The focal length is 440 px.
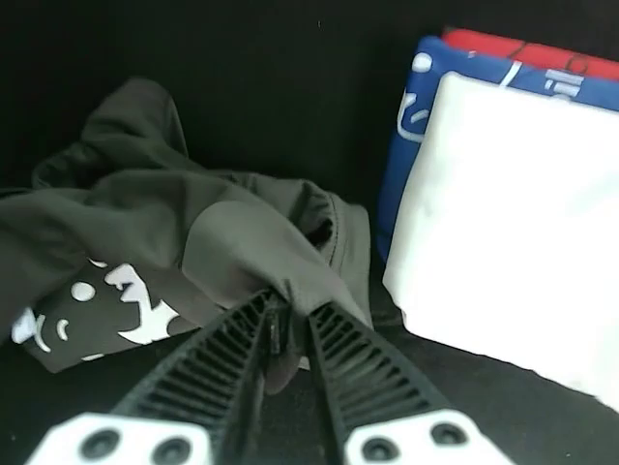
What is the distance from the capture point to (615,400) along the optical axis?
226 millimetres

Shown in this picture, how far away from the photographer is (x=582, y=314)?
23.2cm

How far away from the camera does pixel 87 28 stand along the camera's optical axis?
30.0 centimetres

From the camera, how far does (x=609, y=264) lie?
0.231 m

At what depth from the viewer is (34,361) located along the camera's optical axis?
27.4 centimetres

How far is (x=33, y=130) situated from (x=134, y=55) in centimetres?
8.3

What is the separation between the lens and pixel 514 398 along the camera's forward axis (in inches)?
11.33

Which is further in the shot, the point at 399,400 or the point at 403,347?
the point at 403,347

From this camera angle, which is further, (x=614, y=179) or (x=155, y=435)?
(x=614, y=179)

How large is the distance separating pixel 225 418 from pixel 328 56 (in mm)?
273

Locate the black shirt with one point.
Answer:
(223,243)

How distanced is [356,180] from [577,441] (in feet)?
0.736

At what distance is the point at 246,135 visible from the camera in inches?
11.75

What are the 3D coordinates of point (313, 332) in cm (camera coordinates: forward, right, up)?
(11.1, 0.2, -2.7)

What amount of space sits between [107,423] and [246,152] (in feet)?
0.776

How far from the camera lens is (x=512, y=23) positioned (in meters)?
0.317

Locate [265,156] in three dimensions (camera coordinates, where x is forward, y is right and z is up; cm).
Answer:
(29.8, -2.6, 4.7)

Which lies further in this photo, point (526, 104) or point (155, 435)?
point (526, 104)
